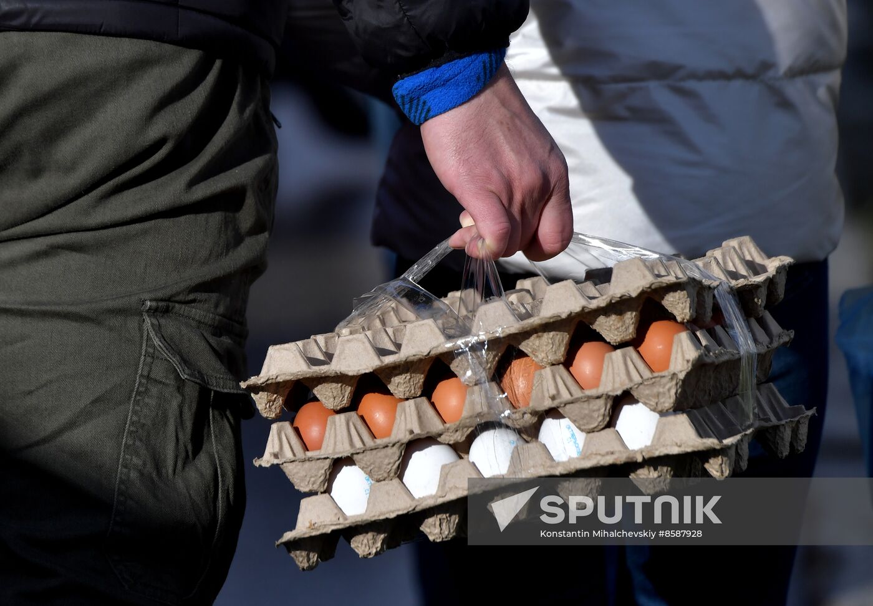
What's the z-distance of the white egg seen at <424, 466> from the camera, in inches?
31.1 inches

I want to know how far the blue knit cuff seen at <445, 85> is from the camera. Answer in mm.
792 millimeters

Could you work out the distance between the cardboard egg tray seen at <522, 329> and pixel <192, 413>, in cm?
22.4 centimeters

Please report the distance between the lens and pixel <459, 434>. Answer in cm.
78.9 centimeters

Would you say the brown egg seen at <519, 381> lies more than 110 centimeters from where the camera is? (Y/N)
N

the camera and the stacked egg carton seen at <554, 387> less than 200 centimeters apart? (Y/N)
Y

